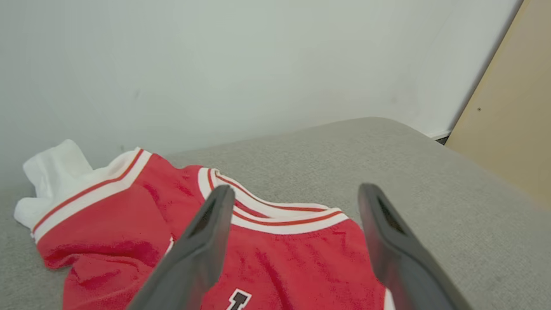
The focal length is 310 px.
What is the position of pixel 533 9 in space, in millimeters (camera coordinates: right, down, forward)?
(872, -493, 976)

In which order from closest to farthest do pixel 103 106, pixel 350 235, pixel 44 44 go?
pixel 350 235
pixel 44 44
pixel 103 106

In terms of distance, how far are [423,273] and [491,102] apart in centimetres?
138.1

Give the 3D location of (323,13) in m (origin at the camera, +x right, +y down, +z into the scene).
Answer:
(0.093, -0.276, 0.596)

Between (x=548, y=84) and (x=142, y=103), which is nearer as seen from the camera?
(x=142, y=103)

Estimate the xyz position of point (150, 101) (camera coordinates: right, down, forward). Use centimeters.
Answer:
(-19.7, -8.5, 49.3)

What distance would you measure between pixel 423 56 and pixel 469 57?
320 millimetres

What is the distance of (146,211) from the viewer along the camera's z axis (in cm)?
24.6

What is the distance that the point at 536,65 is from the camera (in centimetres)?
101.5

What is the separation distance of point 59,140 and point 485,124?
138.1 cm

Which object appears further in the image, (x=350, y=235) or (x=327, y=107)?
(x=327, y=107)

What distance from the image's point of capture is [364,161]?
427 mm

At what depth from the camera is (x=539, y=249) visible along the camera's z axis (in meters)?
0.346

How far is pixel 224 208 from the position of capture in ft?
0.303

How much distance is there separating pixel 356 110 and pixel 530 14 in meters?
0.751

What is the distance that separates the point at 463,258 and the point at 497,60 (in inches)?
44.36

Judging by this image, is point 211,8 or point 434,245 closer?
point 434,245

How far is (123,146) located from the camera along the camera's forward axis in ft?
1.669

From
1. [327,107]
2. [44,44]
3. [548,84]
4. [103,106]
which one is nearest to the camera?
[44,44]

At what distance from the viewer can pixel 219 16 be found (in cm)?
48.1

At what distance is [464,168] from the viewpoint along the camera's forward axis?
0.487 metres

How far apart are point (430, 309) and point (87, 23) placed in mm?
464

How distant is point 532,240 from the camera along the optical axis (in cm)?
35.7
